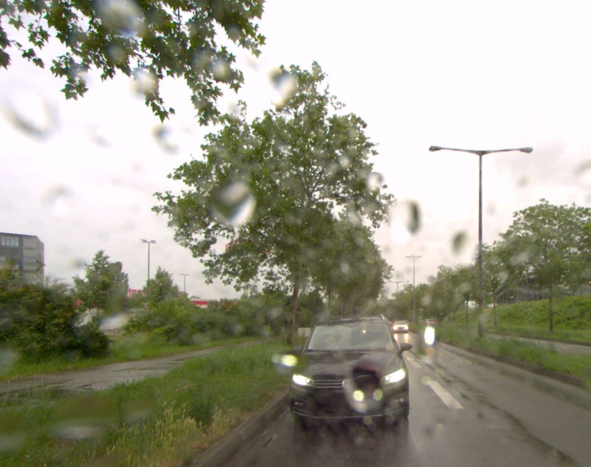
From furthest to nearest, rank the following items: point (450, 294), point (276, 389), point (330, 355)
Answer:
point (450, 294) > point (276, 389) > point (330, 355)

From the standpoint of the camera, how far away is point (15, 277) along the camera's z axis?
51.9 ft

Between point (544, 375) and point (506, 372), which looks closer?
point (544, 375)

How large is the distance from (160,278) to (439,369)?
3098 centimetres

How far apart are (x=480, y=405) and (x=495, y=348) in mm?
9148

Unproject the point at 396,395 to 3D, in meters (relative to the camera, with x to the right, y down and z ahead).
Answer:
(1.38, 2.19, 5.01)

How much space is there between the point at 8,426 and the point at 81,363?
11192mm

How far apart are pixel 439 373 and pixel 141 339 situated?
636 inches

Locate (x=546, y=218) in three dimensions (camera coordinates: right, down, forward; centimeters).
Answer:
(2040, -152, 2981)

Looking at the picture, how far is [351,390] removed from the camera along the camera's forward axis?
193 inches

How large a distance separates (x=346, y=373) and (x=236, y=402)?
268cm

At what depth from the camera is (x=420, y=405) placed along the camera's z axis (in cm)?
675

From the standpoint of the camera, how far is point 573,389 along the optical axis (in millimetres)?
7064

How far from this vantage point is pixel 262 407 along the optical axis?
273 inches

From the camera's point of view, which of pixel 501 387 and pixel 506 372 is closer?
pixel 501 387

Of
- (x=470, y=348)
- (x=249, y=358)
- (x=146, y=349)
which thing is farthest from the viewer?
(x=146, y=349)

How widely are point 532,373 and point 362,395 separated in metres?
7.21

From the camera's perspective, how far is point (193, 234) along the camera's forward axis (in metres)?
14.5

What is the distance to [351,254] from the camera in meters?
29.6

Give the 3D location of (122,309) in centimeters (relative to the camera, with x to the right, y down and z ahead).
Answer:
(-1239, 587, 3193)

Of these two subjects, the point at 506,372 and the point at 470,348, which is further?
the point at 470,348

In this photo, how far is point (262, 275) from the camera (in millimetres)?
20524

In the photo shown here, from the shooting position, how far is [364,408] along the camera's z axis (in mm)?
4917
